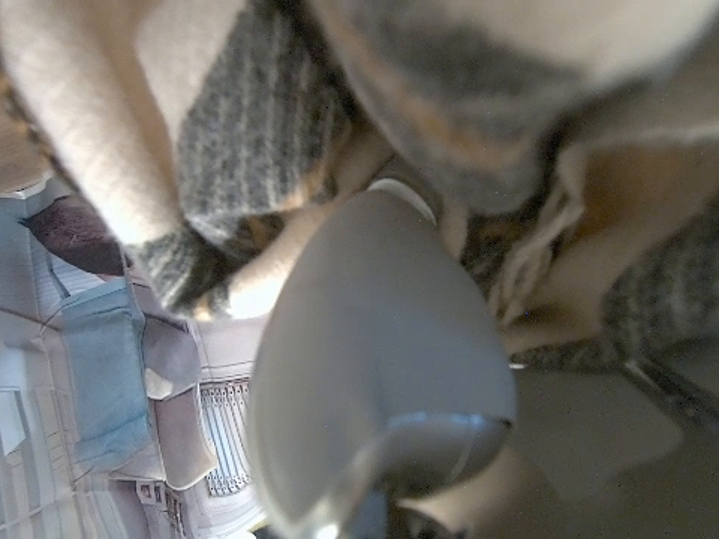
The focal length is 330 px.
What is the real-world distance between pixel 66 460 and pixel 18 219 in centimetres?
48.1

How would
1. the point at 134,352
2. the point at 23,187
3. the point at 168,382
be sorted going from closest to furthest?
the point at 168,382, the point at 134,352, the point at 23,187

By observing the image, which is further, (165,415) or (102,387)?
(102,387)

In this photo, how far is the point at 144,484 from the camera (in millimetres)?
719

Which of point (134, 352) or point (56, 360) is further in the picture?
point (56, 360)

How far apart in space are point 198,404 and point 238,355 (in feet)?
0.409

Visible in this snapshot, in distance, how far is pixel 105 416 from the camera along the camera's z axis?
74.2 centimetres

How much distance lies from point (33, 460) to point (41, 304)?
0.289m

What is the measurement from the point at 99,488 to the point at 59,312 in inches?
13.95

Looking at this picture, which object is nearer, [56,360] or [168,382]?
[168,382]

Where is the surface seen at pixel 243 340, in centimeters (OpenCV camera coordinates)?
(-17.0, 10.0, 52.3)

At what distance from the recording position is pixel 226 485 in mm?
580

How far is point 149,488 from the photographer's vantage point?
71.4 cm

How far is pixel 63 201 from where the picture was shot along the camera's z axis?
71.6 centimetres

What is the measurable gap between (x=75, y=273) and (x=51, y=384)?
242 millimetres

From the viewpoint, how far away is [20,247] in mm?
789

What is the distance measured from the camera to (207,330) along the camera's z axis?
546 millimetres

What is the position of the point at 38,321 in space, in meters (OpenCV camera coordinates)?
(-0.664, 0.103, 0.788)

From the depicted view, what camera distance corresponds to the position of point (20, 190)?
2.580ft

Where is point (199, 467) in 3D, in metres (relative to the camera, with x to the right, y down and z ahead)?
(-0.266, 0.311, 0.590)

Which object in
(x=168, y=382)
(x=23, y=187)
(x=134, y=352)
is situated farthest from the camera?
(x=23, y=187)

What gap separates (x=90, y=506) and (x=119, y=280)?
472mm

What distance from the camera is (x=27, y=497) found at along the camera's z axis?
73.3 cm
